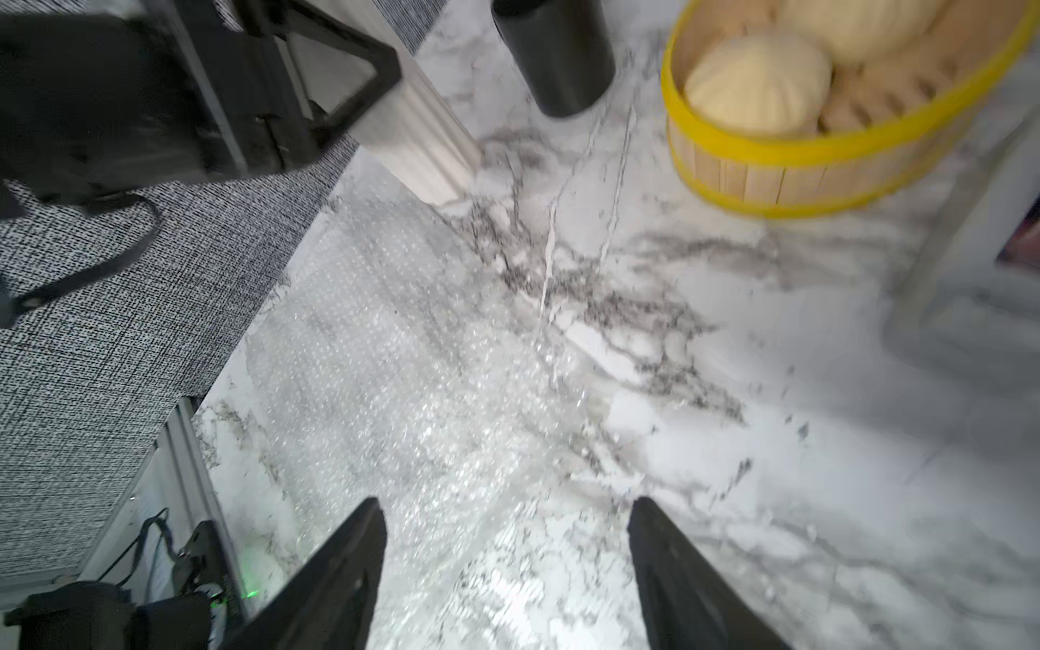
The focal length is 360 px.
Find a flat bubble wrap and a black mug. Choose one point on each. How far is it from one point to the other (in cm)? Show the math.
Flat bubble wrap: pixel (406, 382), depth: about 35.4 cm
Black mug: pixel (555, 56), depth: about 30.4 cm
Offset in the image plane: about 29.7 cm
Depth offset = 35.4 - 30.4 = 5.0 cm
Straight-line distance = sqrt(offset in the image plane^2 + depth offset^2) = sqrt(29.7^2 + 5.0^2) = 30.1 cm
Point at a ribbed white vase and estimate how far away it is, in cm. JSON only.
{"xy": [427, 152], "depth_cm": 23.0}
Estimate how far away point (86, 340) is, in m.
0.454
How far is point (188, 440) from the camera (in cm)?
51.3
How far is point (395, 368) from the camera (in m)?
0.367
